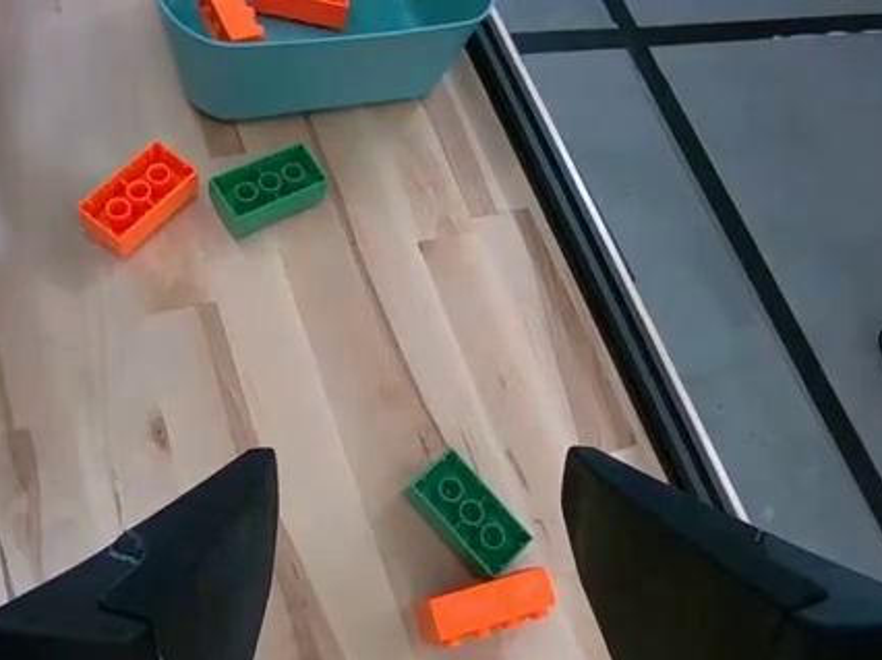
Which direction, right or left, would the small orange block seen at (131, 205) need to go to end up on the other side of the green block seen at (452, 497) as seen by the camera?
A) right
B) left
A
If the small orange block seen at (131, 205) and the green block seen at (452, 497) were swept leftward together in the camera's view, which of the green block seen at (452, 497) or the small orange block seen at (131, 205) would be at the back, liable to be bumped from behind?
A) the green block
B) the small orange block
A
